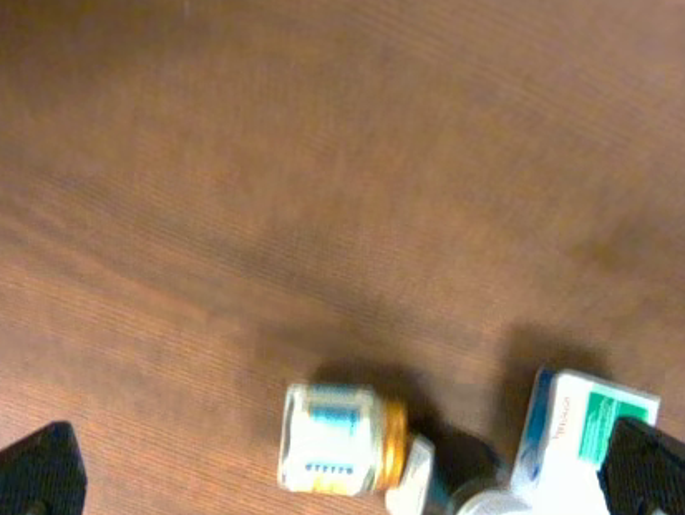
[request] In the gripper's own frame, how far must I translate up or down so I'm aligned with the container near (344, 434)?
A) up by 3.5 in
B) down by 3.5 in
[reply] B) down by 3.5 in
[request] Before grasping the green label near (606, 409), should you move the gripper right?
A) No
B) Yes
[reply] B) Yes
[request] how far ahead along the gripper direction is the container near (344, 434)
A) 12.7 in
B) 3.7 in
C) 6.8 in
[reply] B) 3.7 in
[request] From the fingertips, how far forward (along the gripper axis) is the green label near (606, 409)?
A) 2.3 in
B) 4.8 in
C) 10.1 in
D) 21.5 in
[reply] B) 4.8 in
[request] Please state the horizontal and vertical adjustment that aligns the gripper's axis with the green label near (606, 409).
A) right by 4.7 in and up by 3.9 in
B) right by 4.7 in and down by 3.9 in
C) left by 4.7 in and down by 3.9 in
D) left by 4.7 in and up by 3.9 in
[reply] B) right by 4.7 in and down by 3.9 in
